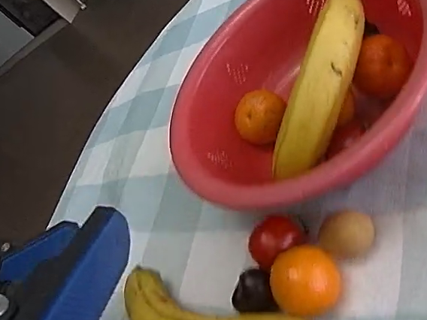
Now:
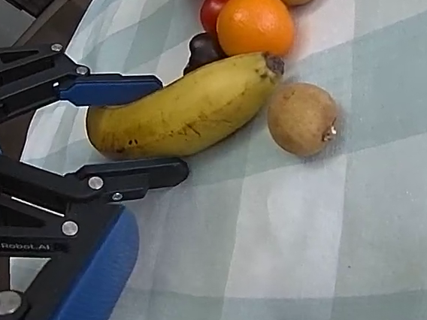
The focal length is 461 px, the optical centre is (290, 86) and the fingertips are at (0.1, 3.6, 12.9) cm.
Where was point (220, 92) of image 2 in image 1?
out of view
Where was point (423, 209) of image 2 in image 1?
out of view
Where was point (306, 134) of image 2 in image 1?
out of view
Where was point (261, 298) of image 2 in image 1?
out of view
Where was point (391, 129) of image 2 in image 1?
out of view
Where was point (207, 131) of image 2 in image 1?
out of view
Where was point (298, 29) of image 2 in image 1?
[344, 284]
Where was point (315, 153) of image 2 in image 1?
out of view
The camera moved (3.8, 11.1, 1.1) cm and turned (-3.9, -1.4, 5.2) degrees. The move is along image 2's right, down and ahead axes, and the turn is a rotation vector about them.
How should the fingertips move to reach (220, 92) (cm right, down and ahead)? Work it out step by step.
In image 1: out of view, so can't triangulate
Estimated depth ≈ 19.2 cm
Right of the camera = (x - centre x) * depth / focal length = (220 - 290) * 19.2 / 461 = -2.9 cm
Down from the camera = (y - centre y) * depth / focal length = (92 - 86) * 19.2 / 461 = 0.2 cm
From the fingertips = (right, down, depth) - fingertips = (-2.9, 0.2, 19.2) - (0.1, 3.6, 12.9) = (-3.0, -3.4, 6.3) cm
Would the fingertips close on that exact spot? no
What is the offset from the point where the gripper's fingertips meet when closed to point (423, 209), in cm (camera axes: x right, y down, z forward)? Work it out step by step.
In image 1: out of view, so can't triangulate
Estimated depth ≈ 13.4 cm
Right of the camera ≈ 4.1 cm
Down from the camera ≈ 3.8 cm
From the fingertips = (right, down, depth) - fingertips = (4.1, 3.8, 13.4) - (0.1, 3.6, 12.9) = (4.0, 0.2, 0.5) cm
Would the fingertips close on that exact spot? maybe
